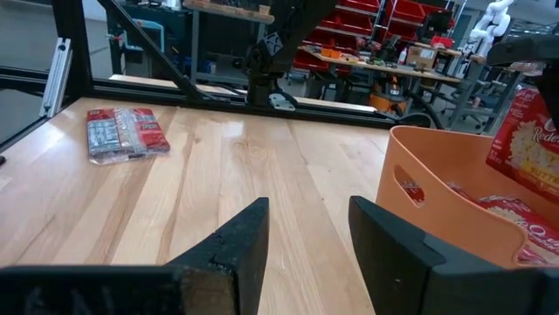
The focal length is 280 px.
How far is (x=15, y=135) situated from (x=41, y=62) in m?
3.438

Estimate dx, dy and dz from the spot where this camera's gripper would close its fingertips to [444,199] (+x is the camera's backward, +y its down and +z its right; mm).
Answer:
(-124, 15, 125)

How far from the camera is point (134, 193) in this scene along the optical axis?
1.089 feet

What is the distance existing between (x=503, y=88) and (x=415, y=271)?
4.250 m

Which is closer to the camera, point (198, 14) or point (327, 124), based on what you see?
point (327, 124)

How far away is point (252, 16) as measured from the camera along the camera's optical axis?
7.474 feet

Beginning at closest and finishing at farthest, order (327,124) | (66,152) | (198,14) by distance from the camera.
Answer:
(66,152)
(327,124)
(198,14)

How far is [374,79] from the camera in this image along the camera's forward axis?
9.911 feet

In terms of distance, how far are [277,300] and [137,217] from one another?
17.1 cm

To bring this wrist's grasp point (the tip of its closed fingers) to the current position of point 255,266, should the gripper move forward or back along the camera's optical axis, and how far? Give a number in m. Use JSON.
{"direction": "back", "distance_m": 0.032}

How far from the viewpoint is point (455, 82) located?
323.3 cm

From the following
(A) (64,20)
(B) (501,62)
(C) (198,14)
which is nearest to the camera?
(B) (501,62)

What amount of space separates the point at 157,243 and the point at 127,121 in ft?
0.880

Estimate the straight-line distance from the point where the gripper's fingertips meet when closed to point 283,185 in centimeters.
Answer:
29.4

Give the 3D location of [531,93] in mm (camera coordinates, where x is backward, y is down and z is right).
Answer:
(-311, -73, 279)

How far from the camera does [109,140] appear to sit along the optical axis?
1.328 ft

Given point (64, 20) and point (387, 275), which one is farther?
point (64, 20)

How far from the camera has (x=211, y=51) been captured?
267.6 cm

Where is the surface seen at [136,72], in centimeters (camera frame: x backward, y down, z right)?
(-239.9, -73.9, -122.9)

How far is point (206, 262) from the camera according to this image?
2.30 inches

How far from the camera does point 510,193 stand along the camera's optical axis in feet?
1.287

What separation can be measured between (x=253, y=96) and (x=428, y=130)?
1.235 ft

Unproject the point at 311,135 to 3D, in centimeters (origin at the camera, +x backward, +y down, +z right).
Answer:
(-58.3, -4.9, 6.4)

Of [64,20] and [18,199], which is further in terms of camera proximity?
[64,20]

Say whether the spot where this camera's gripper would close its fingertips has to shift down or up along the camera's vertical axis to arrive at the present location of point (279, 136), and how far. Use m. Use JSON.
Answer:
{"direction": "up", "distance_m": 0.063}

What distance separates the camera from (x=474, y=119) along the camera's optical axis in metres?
3.638

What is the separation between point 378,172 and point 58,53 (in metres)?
0.593
